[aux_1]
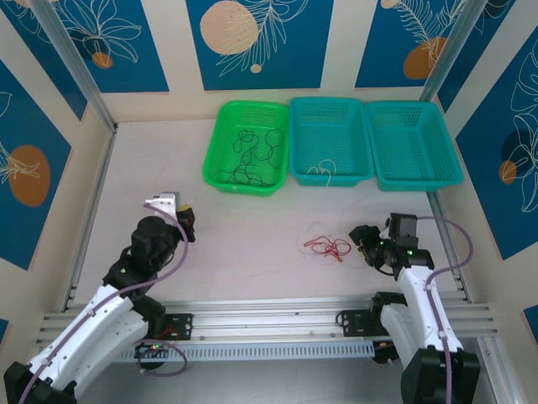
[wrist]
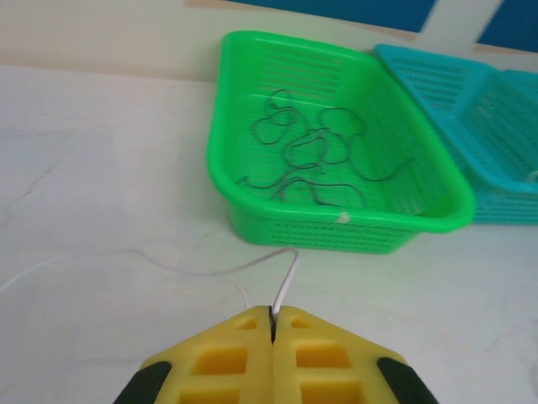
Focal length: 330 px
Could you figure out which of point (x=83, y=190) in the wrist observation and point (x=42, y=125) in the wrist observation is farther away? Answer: point (x=42, y=125) in the wrist observation
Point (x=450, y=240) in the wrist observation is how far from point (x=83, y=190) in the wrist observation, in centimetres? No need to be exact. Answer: 44
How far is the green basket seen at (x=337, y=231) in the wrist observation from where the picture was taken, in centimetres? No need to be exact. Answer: 31
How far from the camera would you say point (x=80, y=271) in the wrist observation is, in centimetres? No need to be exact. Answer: 29
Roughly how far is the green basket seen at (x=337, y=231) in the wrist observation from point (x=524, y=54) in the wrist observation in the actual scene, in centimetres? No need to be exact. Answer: 66
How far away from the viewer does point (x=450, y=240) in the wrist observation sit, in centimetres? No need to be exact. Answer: 42
